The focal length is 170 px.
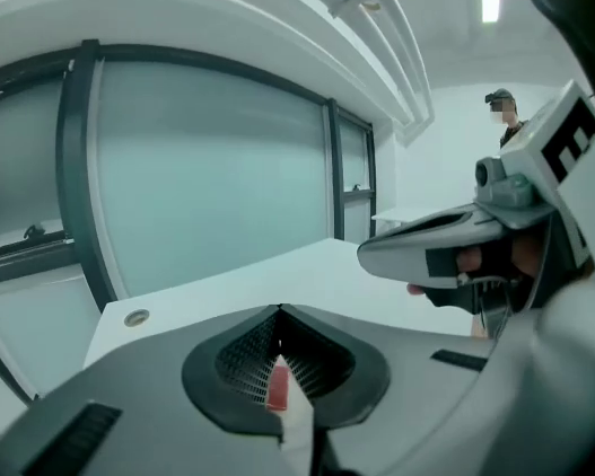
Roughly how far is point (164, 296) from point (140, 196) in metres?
0.429

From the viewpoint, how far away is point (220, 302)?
360mm

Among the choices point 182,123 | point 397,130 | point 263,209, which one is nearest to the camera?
point 182,123

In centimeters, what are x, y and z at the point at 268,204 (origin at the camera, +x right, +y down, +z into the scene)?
(-16.7, -19.1, 95.0)

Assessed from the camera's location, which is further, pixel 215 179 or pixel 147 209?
pixel 215 179

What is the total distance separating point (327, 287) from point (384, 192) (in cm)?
181.4

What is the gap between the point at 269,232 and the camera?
99.7 centimetres

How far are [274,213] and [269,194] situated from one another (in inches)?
4.80

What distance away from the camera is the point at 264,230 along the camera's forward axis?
97.0cm

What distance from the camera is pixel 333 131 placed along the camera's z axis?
1.175 meters

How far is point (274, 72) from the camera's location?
70.7cm

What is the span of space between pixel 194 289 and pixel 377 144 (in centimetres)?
212.8

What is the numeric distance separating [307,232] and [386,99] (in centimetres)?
159.7

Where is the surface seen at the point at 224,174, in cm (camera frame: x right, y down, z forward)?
(-34.5, -30.2, 72.6)

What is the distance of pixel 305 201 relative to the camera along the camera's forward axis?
1.178m

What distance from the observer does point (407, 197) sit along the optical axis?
2.452 meters

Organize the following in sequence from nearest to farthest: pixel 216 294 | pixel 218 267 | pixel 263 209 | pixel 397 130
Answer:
pixel 216 294 < pixel 218 267 < pixel 263 209 < pixel 397 130

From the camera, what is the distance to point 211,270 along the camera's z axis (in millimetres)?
774

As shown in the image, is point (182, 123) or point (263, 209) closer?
point (182, 123)

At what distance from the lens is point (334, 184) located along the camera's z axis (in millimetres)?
1334

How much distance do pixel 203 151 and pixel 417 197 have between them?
2.875 meters

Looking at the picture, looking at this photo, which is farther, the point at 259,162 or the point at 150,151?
the point at 259,162

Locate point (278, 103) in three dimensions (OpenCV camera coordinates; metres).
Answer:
(-0.101, -0.815, 0.849)
